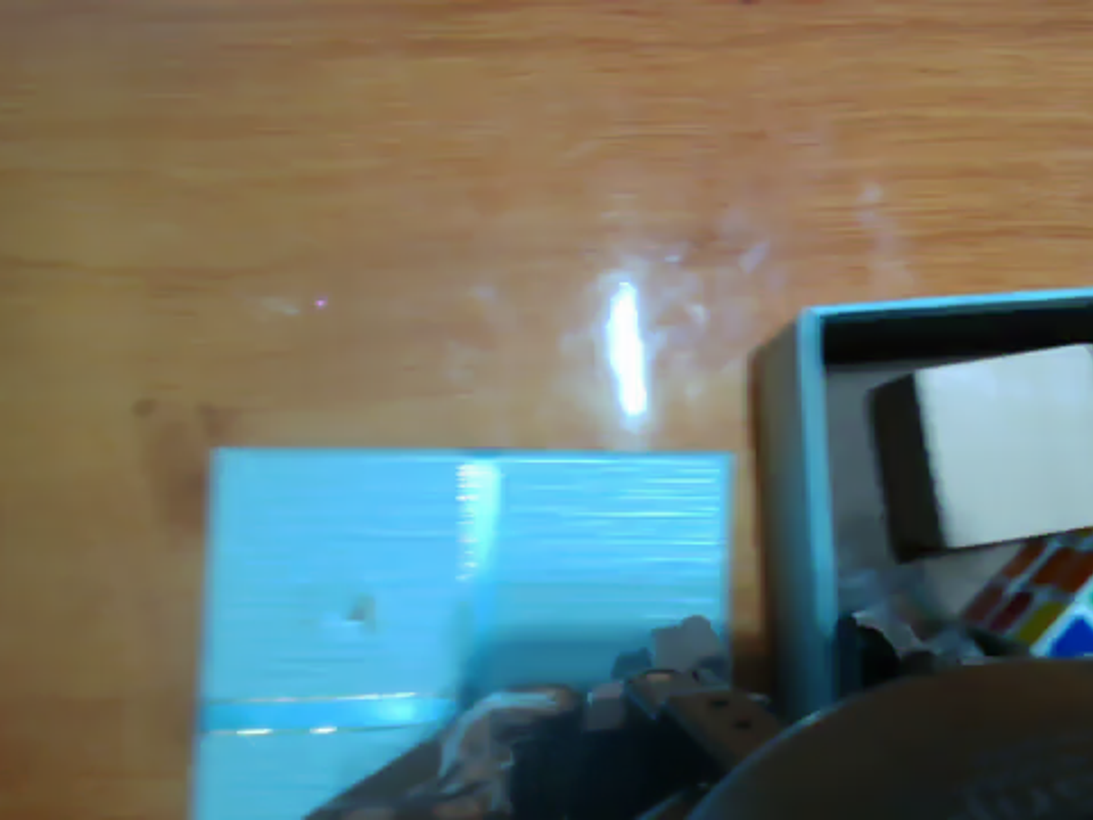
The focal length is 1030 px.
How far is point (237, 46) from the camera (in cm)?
33.4
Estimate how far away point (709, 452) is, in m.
0.325
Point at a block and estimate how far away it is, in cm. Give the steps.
Pixel: (989, 424)
Opposite edges: (982, 361), (1010, 539)
Apparent size = √((1010 − 982)² + (539 − 361)²) = 180 px
True size ≈ 4.4 cm
Depth = focal length × true size ÷ apparent size = 1030 × 4.4 ÷ 180 = 25.2 cm
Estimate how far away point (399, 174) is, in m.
0.331
